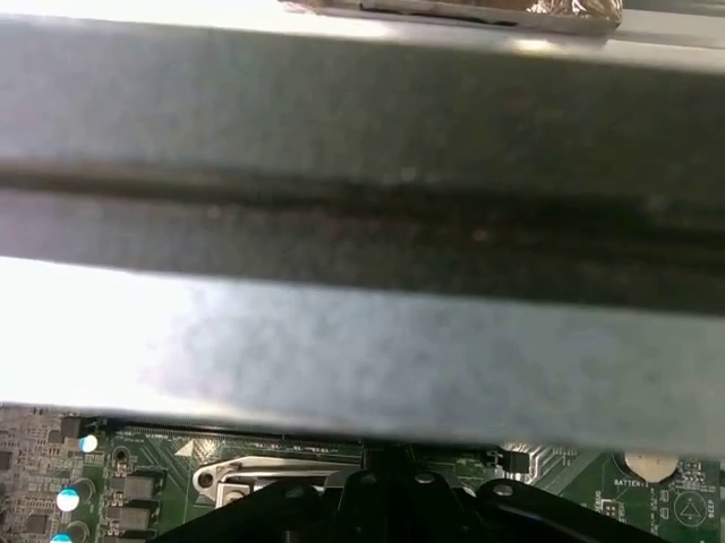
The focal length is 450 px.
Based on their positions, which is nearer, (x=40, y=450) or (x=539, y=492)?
(x=539, y=492)

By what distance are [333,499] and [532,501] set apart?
0.154ft

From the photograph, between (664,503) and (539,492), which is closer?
(539,492)

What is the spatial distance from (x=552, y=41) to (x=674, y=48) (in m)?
0.06

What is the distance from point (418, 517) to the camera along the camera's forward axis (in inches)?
3.77

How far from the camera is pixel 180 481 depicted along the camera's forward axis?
0.529 feet

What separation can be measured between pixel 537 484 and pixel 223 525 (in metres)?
0.12

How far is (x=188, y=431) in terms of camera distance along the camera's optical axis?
163mm

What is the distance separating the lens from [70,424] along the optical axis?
0.15 m

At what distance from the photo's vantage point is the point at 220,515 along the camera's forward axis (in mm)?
94

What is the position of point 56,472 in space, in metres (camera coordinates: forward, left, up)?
(0.161, 0.110, -0.071)

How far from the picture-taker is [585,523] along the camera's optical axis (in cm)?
9.3

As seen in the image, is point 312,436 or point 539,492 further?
point 312,436

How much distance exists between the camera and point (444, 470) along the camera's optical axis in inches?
6.46

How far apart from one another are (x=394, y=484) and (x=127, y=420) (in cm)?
10.6

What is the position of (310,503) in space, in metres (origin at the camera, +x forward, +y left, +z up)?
(0.104, 0.011, -0.053)

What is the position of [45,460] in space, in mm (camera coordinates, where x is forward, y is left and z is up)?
(161, 114, -67)

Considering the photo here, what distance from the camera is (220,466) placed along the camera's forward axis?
0.16 metres

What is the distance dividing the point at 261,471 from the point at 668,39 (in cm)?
26.3

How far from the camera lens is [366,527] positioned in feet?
0.29

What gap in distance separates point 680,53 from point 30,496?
13.03 inches
